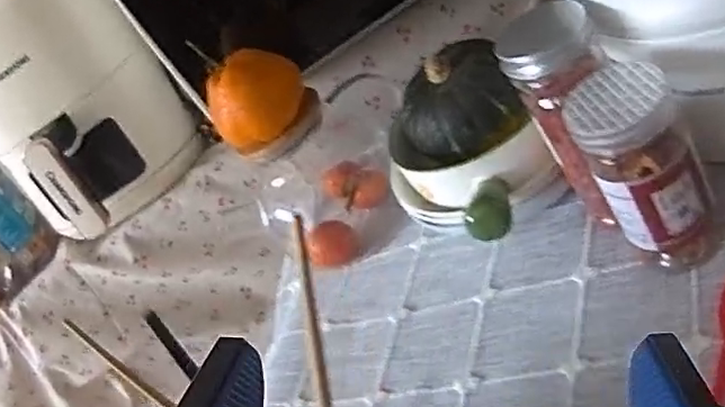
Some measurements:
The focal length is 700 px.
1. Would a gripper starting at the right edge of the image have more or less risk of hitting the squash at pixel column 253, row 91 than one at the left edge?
Less.
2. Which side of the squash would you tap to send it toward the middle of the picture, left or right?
Left.
